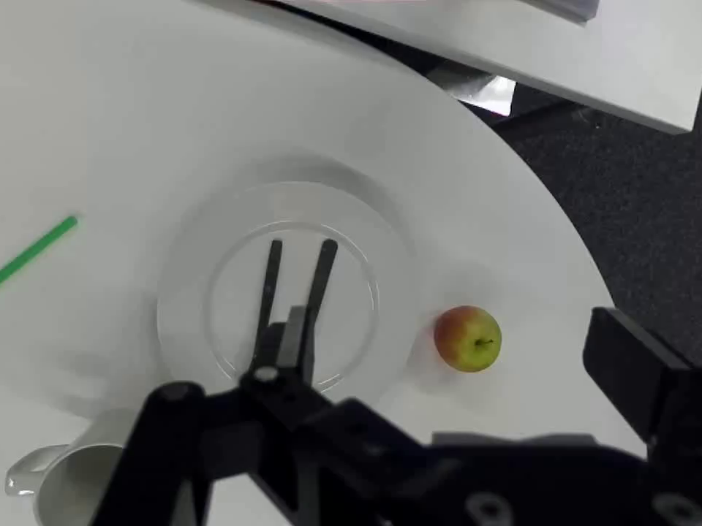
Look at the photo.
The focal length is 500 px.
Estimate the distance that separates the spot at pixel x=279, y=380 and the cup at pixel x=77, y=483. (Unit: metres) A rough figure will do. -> It's about 0.40 m.
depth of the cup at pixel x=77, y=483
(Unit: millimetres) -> The cup at pixel x=77, y=483 sits about 412 mm away.
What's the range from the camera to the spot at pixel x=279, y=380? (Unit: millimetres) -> Approximately 115 mm.
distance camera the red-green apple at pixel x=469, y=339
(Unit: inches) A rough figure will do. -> Roughly 20 in from the viewpoint.
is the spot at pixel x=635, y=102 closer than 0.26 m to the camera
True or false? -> false
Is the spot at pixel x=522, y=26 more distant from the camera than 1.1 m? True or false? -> false
